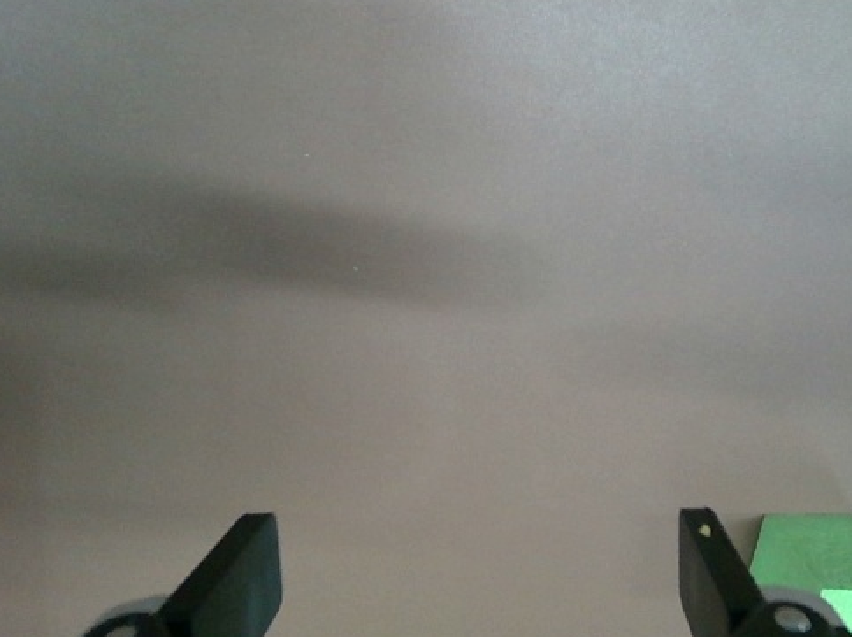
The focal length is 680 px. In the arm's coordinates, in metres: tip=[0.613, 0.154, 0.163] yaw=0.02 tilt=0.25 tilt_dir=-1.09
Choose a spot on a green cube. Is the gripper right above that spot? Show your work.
Green cube: at (831, 557)
Where the gripper would land: (458, 281)
Gap right in the image ≈ 0.194 m
Gap up in the image ≈ -0.160 m
Image right, in the arm's axes = (cos(yaw), sin(yaw)) = (cos(0.02), sin(0.02)) = (1.000, 0.020)
Image up, in the arm's axes = (-sin(yaw), cos(yaw)) = (-0.020, 1.000)
Move = gap right * image right + gap up * image up = 0.194 * (1.000, 0.020) + (-0.160) * (-0.020, 1.000) = (0.197, -0.156) m
New position = tip + move = (0.613, 0.154) + (0.197, -0.156) = (0.810, -0.002) m
Length of the move = sqrt(0.197^2 + (-0.156)^2) = 0.251 m
Lined up (within 0.02 m)? 0.251 >= 0.02, so no
